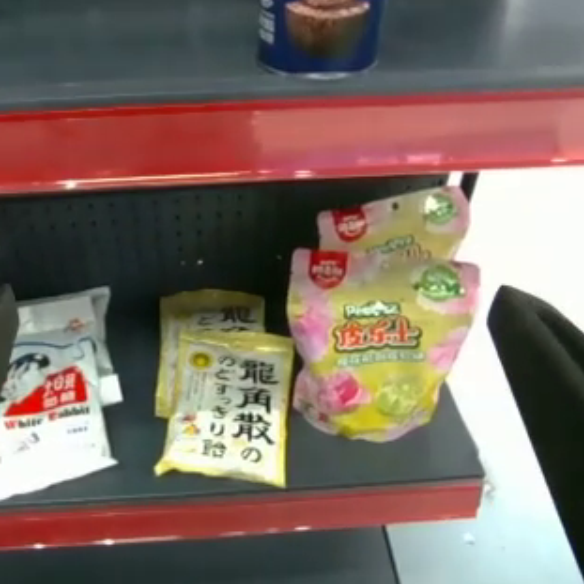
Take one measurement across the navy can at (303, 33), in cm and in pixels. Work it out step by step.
Physical span ≈ 6.2 cm
Edge pixels: (258, 33), (378, 33)
Span in the image = 378 − 258 = 120 px
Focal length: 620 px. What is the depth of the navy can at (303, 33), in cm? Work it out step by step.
Distance from the camera = focal length × physical span / span in the image = 620 × 6.2 / 120 = 32.0 cm
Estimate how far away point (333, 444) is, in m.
0.665
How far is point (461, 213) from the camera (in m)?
0.654
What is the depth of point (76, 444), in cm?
64.8
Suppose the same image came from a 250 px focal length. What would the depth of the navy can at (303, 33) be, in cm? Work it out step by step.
Distance from the camera = focal length × physical span / span in the image = 250 × 6.2 / 120 = 12.9 cm
